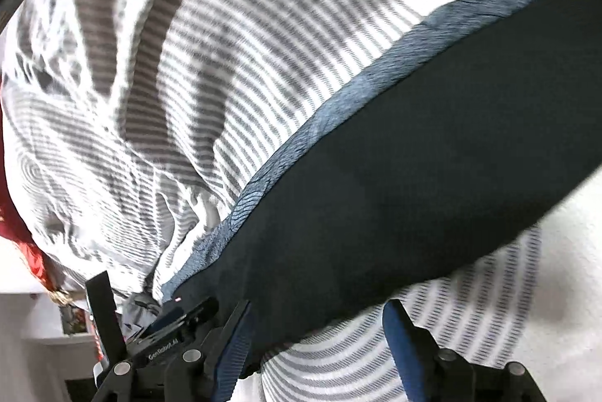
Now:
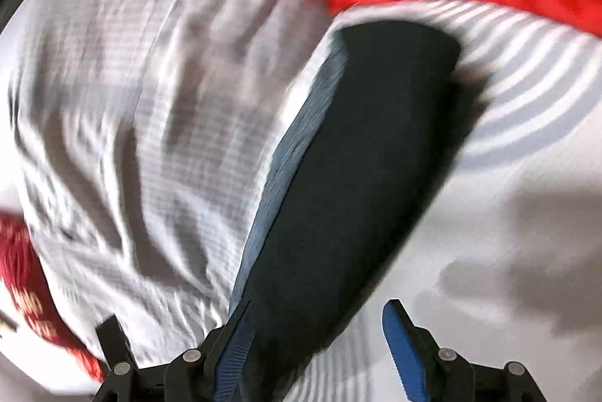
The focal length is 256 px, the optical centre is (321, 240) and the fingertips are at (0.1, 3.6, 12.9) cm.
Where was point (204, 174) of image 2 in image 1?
[279, 13]
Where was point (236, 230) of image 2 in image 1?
[285, 98]
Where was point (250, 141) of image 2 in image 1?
[356, 5]
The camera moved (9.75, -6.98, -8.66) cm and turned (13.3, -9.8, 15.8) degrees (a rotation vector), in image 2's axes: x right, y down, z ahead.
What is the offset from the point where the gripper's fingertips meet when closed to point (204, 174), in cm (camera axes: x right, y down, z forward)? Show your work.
In image 1: (279, 13)
Lens distortion: too large to triangulate
Depth ≈ 30.1 cm
Right of the camera ≈ -15.3 cm
Down from the camera ≈ -8.7 cm
From the fingertips = (right, down, depth) - fingertips = (-15.3, -8.7, 30.1) - (0.1, 3.6, 12.9) = (-15.4, -12.3, 17.2) cm
Between the fingers? no
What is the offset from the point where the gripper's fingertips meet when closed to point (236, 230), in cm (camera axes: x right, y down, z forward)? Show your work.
In image 1: (285, 98)
Lens distortion: large, but it mostly cancels out here
With the camera's turn undone = (285, 98) rotated by (-13.3, 9.8, -15.8) degrees = (304, 177)
Parallax in x = 304 - 236 = 68 px
Pixels from centre = 304 - 321 = -17 px
Depth = (focal length × move right - pixels from centre × move ahead) / parallax = (256 × 9.75 - (-17) × (-8.66)) / 68 = (2496 - 147.22) / 68 = 2348.78 / 68 = 34.5 cm
Right of the camera ≈ -12.1 cm
Down from the camera ≈ -1.5 cm
From the fingertips = (right, down, depth) - fingertips = (-12.1, -1.5, 34.5) - (0.1, 3.6, 12.9) = (-12.2, -5.1, 21.6) cm
Between the fingers? no
